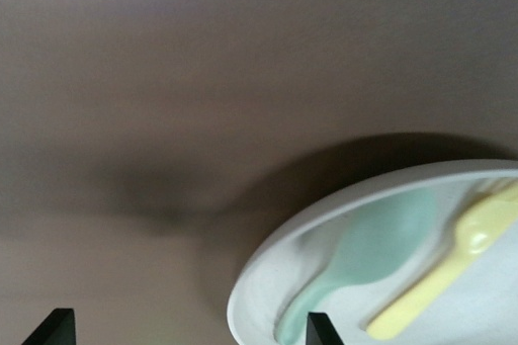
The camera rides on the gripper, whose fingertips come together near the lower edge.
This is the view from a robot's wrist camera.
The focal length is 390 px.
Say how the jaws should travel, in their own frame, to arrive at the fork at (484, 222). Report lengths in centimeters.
right: 14.0; up: 4.2; forward: 2.9

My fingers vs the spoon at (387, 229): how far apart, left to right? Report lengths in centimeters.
right: 8.7

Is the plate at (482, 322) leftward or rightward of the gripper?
right

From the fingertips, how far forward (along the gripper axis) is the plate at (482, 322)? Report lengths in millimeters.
93

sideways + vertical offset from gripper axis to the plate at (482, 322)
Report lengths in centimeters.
right: 18.8; down: 3.8

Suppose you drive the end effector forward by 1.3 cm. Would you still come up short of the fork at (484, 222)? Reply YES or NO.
YES

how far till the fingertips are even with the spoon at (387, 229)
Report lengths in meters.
0.016

